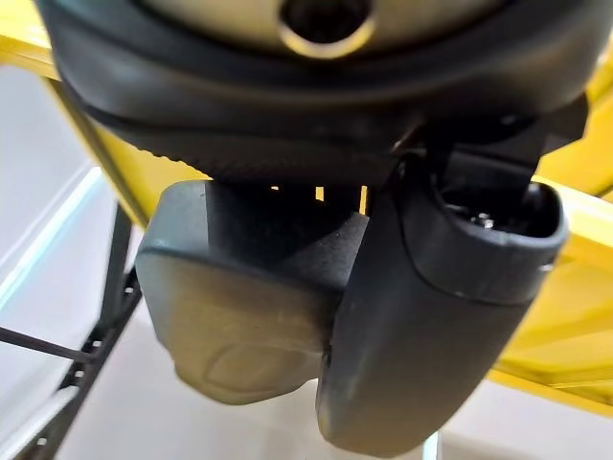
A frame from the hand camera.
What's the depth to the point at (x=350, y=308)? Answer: 8.0 centimeters
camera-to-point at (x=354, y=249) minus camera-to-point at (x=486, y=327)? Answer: 3.0 centimeters
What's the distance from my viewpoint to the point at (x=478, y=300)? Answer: 6.1 centimeters
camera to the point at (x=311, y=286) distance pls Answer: 8.8 centimeters
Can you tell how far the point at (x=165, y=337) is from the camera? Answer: 10.7 centimeters
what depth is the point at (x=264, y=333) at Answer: 10.0 centimeters
